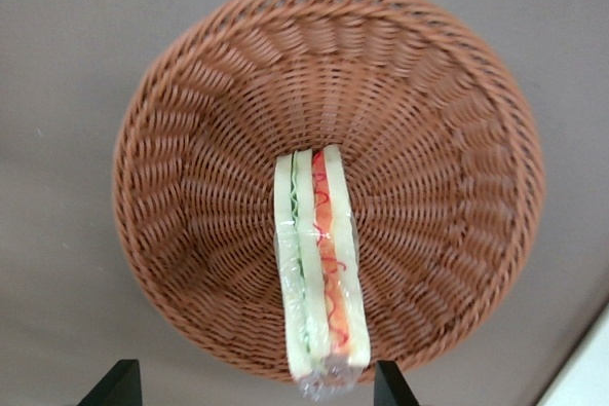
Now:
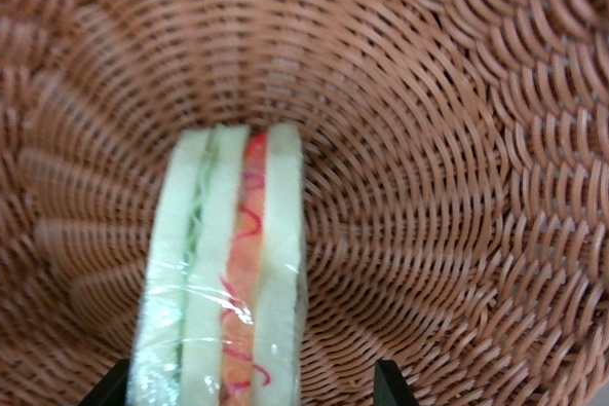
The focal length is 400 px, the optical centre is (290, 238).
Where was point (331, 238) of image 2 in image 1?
[364, 206]
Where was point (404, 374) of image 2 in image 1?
[419, 285]
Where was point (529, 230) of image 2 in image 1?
[475, 185]
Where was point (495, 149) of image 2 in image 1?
[449, 142]
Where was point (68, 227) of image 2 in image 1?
[210, 221]
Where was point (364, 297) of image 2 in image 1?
[387, 238]
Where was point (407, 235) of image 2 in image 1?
[407, 198]
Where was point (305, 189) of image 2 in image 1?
[346, 180]
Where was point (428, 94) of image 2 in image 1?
[406, 119]
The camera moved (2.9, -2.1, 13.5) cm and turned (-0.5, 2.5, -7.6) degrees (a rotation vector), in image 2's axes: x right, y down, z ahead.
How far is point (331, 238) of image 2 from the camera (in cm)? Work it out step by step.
In image 1: (364, 206)
Lens distortion: small
Without the rotation = (364, 206) rotated by (0.5, -2.5, 7.6) degrees = (350, 212)
Parallax in y = 212 − 238 = -26 px
Pixels from centre = 212 − 238 = -26 px
Depth = (focal length × move down − pixels from centre × move ahead) / parallax = (400 × (-2.1) − (-26) × 13.5) / (-26) = (-840 − (-351)) / (-26) = -489 / (-26) = 18.8 cm
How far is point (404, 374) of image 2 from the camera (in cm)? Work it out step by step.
In image 1: (419, 285)
Lens distortion: small
Without the rotation = (419, 285) rotated by (0.5, -2.5, 7.6) degrees = (393, 296)
Parallax in y = 296 − 374 = -78 px
Pixels from centre = 296 − 238 = 58 px
Depth = (focal length × move down − pixels from centre × move ahead) / parallax = (400 × (-2.1) − 58 × 13.5) / (-78) = (-840 − 783) / (-78) = -1623 / (-78) = 20.8 cm
